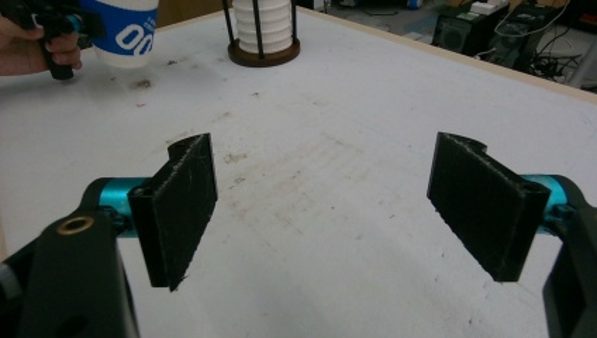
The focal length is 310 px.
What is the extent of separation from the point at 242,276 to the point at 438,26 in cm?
161.3

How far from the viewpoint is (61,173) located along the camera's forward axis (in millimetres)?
276

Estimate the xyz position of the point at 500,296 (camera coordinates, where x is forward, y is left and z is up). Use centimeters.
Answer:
(18.0, -12.0, -7.5)

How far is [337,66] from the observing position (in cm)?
41.1

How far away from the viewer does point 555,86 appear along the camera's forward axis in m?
0.351

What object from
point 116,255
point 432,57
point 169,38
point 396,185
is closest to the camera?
point 116,255

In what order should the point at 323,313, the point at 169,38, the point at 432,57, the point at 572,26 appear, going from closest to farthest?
1. the point at 323,313
2. the point at 432,57
3. the point at 169,38
4. the point at 572,26

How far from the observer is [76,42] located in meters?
0.359

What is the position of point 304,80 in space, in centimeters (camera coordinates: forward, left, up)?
(38.5, -0.9, 11.2)

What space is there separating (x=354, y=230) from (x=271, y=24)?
306mm

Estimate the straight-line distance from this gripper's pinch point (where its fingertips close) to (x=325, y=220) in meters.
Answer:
0.118

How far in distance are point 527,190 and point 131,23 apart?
37.1cm

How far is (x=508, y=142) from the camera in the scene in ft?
0.921

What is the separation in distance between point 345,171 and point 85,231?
21.7 cm

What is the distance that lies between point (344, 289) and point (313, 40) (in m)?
0.406

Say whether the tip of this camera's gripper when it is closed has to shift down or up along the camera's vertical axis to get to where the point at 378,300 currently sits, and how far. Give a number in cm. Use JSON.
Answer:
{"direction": "down", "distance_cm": 7.0}

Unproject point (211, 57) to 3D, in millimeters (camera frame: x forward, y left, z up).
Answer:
(452, 127, 167)

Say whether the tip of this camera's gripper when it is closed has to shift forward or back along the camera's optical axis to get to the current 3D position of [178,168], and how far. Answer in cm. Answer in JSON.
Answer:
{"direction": "back", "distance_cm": 2.8}

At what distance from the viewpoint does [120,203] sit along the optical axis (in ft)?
0.263

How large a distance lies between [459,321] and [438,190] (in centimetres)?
10.9

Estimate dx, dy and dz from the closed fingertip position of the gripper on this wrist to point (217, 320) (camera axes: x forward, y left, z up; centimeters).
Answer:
(6.5, 5.6, -8.0)

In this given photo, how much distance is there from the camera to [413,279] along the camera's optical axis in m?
0.190

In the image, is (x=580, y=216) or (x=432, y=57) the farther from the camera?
(x=432, y=57)

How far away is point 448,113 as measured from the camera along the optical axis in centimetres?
32.0

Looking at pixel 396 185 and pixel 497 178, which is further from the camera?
pixel 396 185

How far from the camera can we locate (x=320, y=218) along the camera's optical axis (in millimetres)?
227

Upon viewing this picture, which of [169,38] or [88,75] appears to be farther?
[169,38]
